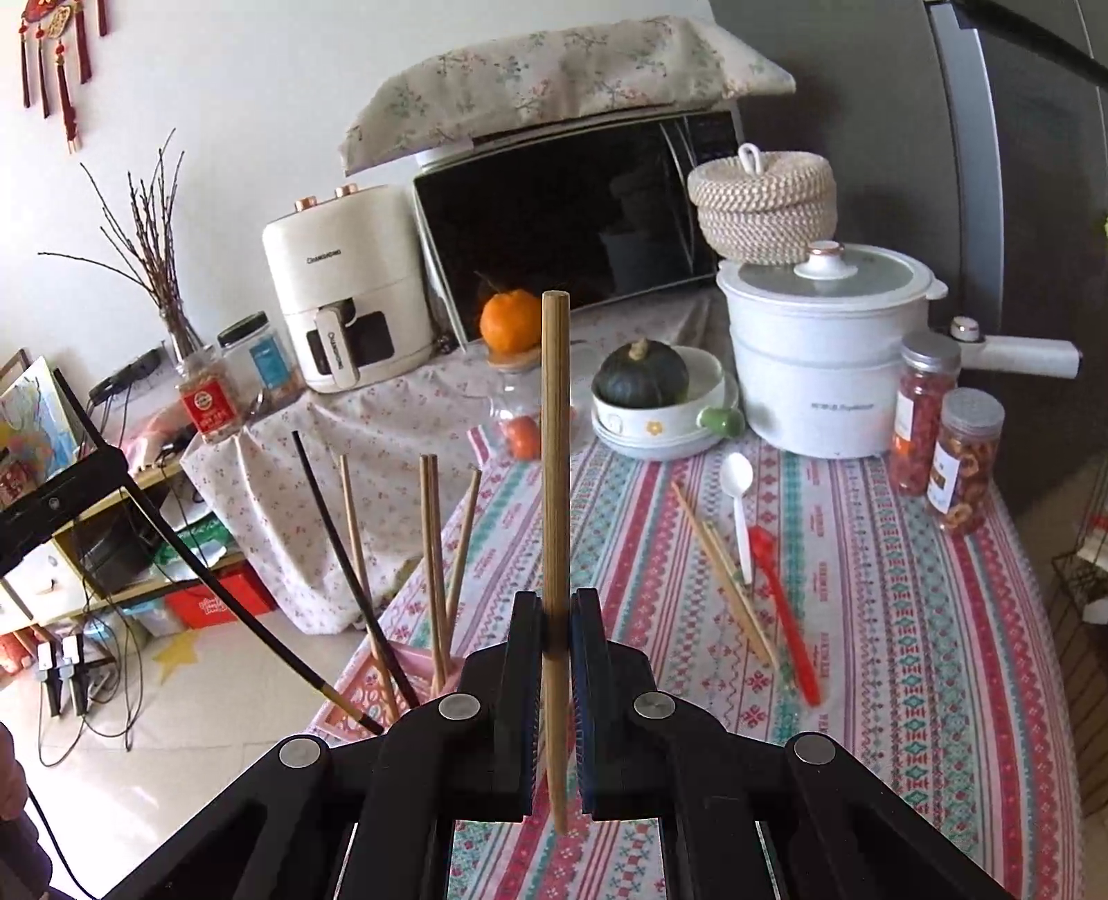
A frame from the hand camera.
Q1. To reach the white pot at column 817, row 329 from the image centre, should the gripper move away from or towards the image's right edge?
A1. towards

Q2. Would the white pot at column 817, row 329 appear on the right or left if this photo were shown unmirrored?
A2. right

